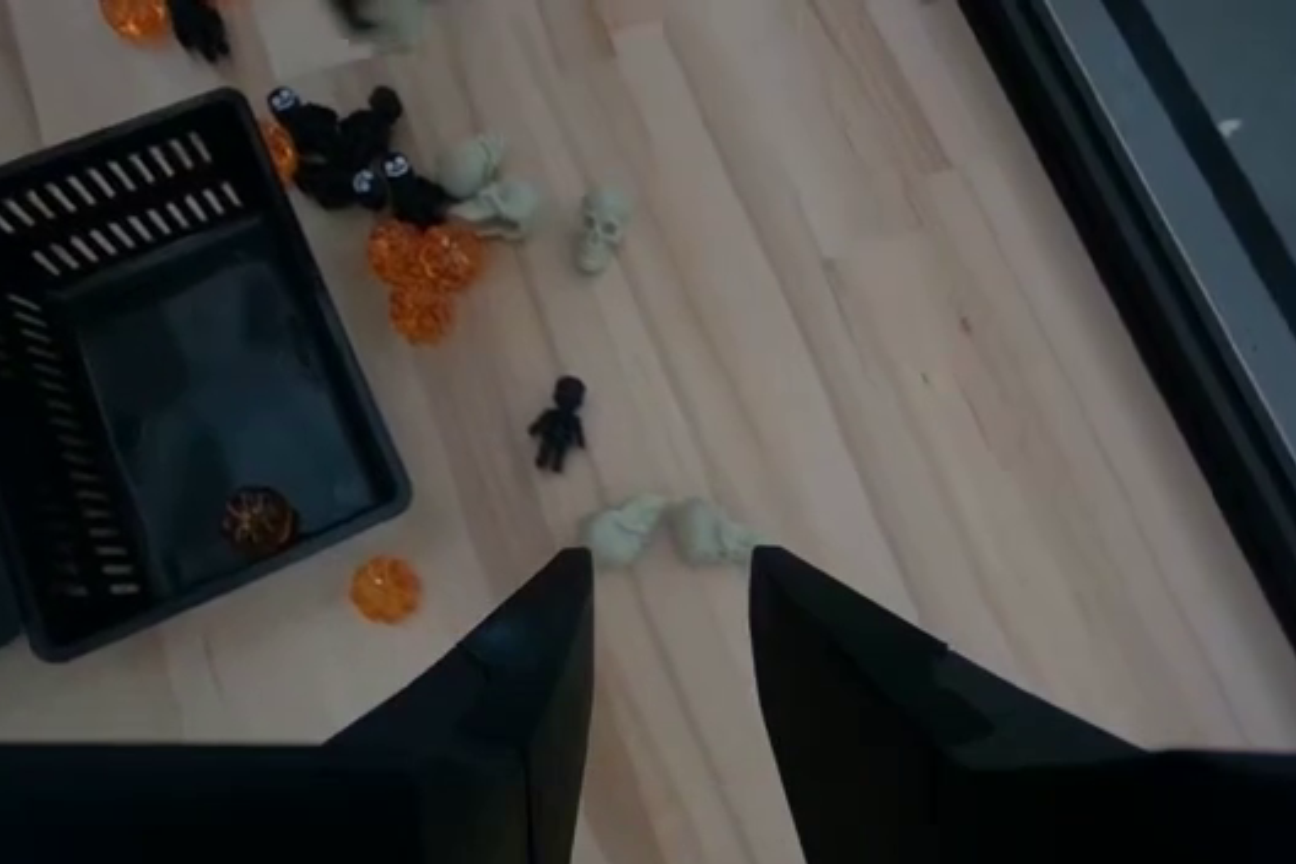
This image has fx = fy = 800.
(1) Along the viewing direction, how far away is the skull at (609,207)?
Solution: 11.9 inches
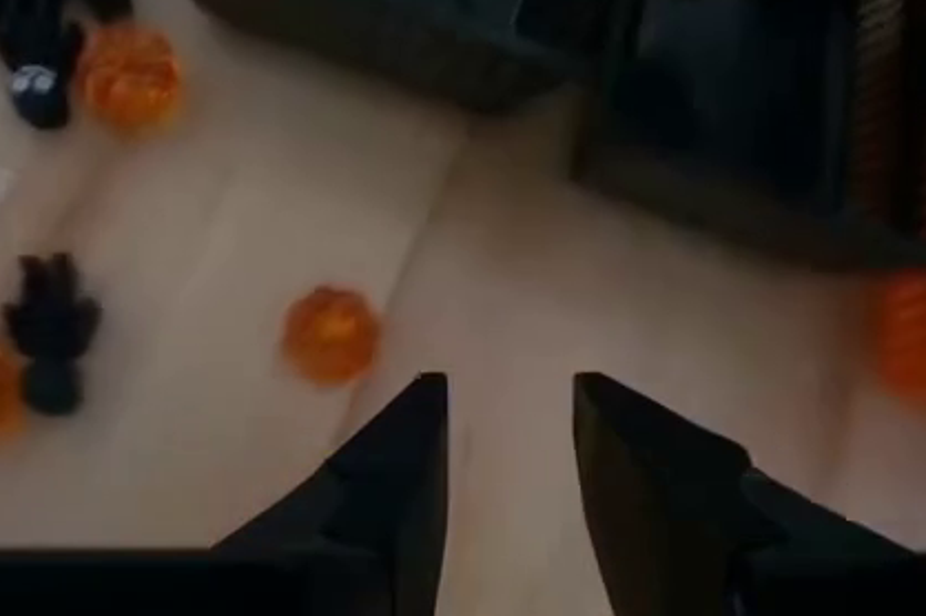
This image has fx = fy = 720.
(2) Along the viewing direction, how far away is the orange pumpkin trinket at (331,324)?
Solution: 6.7 inches
